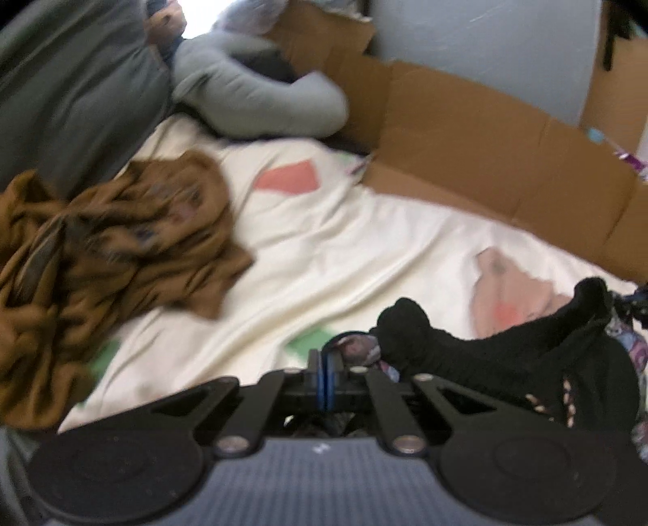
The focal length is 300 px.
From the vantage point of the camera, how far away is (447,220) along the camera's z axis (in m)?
0.355

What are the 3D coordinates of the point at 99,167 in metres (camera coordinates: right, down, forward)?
(-0.262, -0.136, 0.263)

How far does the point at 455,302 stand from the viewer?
26.7cm

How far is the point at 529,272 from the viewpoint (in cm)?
31.1

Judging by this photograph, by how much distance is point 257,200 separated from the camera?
0.977 ft

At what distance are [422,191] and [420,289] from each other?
0.276 meters

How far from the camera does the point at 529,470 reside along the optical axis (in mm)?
40

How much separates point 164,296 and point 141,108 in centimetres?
26.7

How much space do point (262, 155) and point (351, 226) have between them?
13.2cm

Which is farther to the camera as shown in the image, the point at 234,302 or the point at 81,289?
the point at 234,302

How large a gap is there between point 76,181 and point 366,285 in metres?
0.342

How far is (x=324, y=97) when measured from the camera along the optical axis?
0.369 m

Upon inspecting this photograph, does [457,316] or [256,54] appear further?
[256,54]

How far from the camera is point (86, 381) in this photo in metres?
0.148

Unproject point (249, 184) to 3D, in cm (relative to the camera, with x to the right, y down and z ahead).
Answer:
(-7.6, -10.3, 29.8)

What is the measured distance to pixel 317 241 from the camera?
0.293 meters

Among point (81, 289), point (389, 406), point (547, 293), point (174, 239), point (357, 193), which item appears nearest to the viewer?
point (389, 406)

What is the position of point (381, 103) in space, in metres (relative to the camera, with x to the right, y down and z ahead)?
(0.108, -0.322, 0.464)

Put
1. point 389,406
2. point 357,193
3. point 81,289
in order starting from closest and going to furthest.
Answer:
1. point 389,406
2. point 81,289
3. point 357,193

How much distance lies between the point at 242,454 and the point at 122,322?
0.640ft

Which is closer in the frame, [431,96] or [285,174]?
[285,174]

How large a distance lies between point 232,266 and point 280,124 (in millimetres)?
207

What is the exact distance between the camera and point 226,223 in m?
0.253
